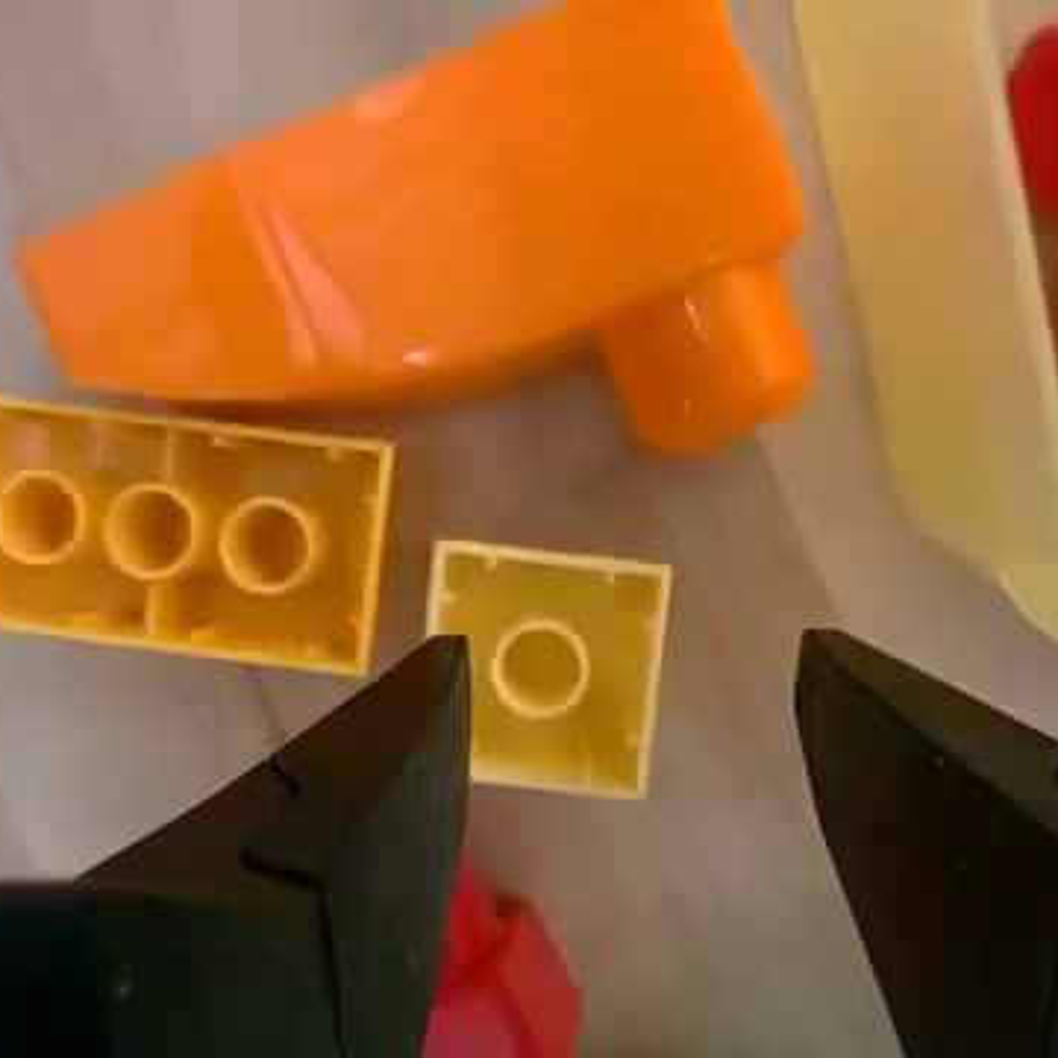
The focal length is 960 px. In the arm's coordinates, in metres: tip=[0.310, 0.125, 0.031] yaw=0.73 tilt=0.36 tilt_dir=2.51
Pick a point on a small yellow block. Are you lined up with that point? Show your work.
Small yellow block: at (545, 668)
Going straight down, the gripper lands at: (652, 656)
Error right in the picture ≈ -0.015 m
Error up in the picture ≈ -0.002 m
Picture right, in the arm's axes = (cos(yaw), sin(yaw)) = (cos(0.73), sin(0.73)) = (0.745, 0.667)
Picture up, in the arm's axes = (-sin(yaw), cos(yaw)) = (-0.667, 0.745)
Move = error right × picture right + error up × picture up = -0.015 × (0.745, 0.667) + (-0.002) × (-0.667, 0.745) = (-0.010, -0.011) m
New position = tip + move = (0.310, 0.125) + (-0.010, -0.011) = (0.300, 0.114) m
Length of the move = √((-0.010)² + (-0.011)²) = 0.015 m
Lined up (within 0.02 m)? 0.015 < 0.02, so yes
